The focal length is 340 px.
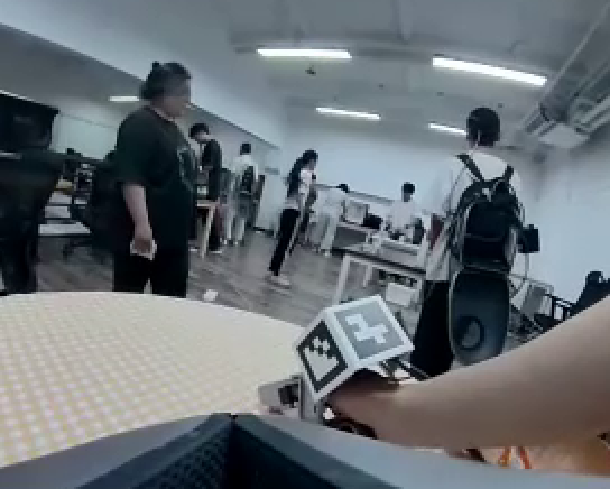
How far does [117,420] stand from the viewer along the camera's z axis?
310mm

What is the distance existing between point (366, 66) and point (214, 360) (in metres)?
5.686

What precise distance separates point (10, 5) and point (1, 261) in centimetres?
290.3

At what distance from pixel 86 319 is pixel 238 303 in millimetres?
2435

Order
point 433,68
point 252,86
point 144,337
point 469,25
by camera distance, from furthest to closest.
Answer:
point 252,86 → point 433,68 → point 469,25 → point 144,337

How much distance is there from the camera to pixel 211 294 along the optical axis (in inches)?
112.60

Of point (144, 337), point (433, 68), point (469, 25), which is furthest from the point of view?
point (433, 68)

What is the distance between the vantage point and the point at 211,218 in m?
4.012

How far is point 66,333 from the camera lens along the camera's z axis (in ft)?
1.412

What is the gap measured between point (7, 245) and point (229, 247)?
420.4 centimetres

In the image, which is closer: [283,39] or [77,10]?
[77,10]

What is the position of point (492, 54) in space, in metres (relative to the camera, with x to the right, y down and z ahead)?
(2.666, -2.559, 4.245)

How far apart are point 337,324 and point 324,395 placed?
0.068 meters

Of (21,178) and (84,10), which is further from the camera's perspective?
(84,10)

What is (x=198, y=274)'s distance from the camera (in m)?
3.352

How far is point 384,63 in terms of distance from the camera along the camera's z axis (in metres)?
4.991

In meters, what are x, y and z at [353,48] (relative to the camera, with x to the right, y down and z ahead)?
(0.785, -2.824, 4.624)

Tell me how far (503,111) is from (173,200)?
6059 millimetres

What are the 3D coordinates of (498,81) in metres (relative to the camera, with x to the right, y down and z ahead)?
(2.922, -2.343, 4.610)

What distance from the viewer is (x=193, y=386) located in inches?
16.63

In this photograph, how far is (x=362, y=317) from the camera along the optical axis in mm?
315

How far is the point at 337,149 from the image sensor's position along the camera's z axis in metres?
6.005

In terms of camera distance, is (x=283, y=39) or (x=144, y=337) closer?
(x=144, y=337)
